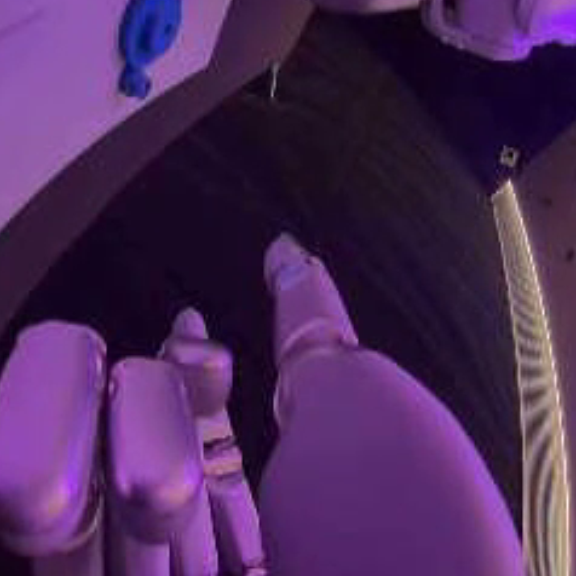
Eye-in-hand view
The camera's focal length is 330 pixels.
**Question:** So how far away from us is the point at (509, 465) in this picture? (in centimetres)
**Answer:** 114.8

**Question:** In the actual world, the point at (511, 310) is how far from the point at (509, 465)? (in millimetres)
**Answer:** 863

